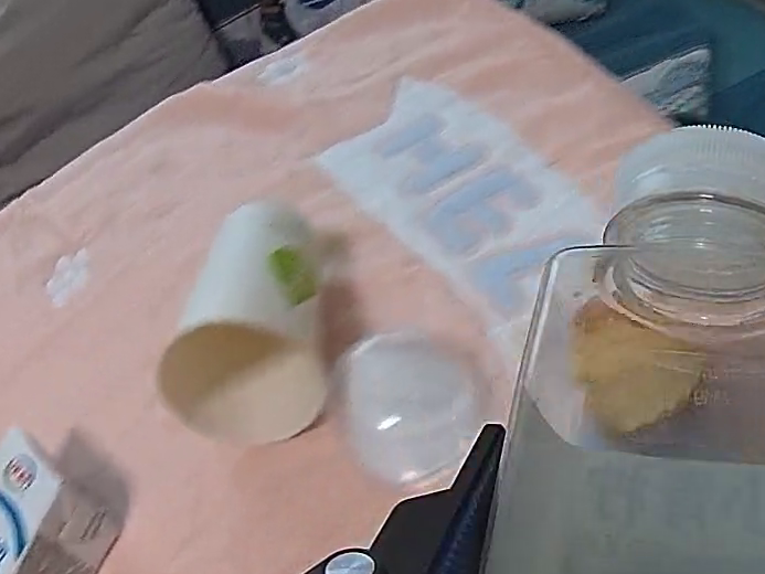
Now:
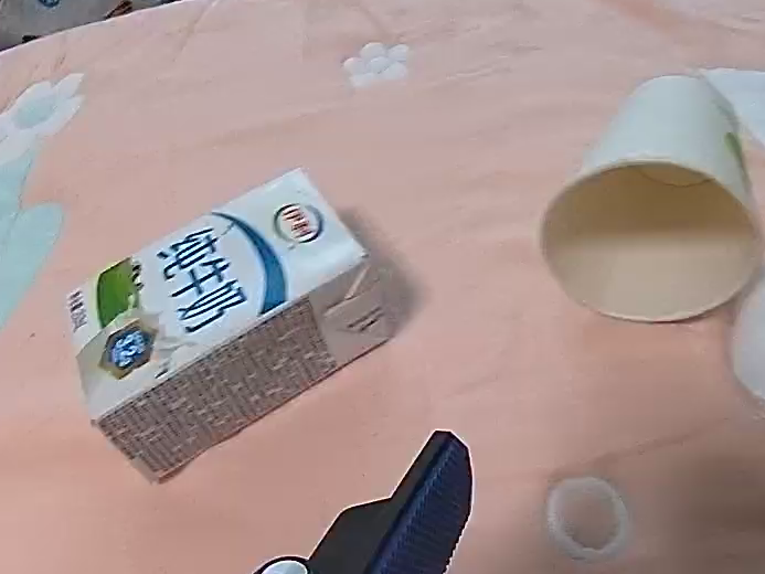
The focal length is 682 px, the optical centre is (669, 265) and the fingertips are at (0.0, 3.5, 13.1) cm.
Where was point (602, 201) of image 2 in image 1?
[193, 365]
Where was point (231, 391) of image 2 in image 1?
out of view
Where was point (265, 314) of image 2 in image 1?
[20, 557]
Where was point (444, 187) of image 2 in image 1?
[128, 377]
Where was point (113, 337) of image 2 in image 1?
out of view
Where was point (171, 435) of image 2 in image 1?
out of view
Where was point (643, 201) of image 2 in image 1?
[222, 350]
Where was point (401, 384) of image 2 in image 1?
[138, 565]
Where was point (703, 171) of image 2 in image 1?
[230, 318]
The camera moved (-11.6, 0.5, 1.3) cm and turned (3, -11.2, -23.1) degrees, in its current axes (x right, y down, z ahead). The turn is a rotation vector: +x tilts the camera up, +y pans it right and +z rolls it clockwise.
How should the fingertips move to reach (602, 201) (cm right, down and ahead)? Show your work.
Match in image 1: (193, 365)
Lens distortion: too large to triangulate
Depth by eye: about 22.2 cm
Right of the camera = (x - centre x) * depth / focal length = (602 - 669) * 22.2 / 682 = -2.2 cm
Down from the camera = (y - centre y) * depth / focal length = (201 - 265) * 22.2 / 682 = -2.1 cm
Offset = (right, down, depth) - fingertips = (-2.2, -2.1, 22.2) - (0.0, 3.5, 13.1) = (-2.2, -5.6, 9.1) cm
Between the fingers? no
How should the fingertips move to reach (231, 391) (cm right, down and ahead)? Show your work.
Match in image 1: out of view, so can't triangulate
Depth by eye: about 18.0 cm
Right of the camera: about -13.8 cm
Down from the camera: about 4.0 cm
Offset = (right, down, depth) - fingertips = (-13.8, 4.0, 18.0) - (0.0, 3.5, 13.1) = (-13.8, 0.5, 4.9) cm
Between the fingers? no
